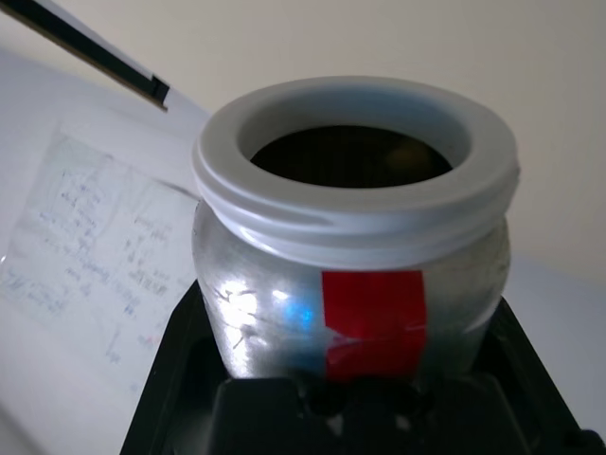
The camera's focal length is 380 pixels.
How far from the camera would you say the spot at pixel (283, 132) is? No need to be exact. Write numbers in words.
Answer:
eight centimetres
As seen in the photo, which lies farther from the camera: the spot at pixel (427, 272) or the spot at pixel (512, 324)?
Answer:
the spot at pixel (512, 324)
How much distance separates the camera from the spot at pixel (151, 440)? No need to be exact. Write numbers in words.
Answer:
six centimetres
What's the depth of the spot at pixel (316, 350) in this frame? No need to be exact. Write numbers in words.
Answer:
six centimetres
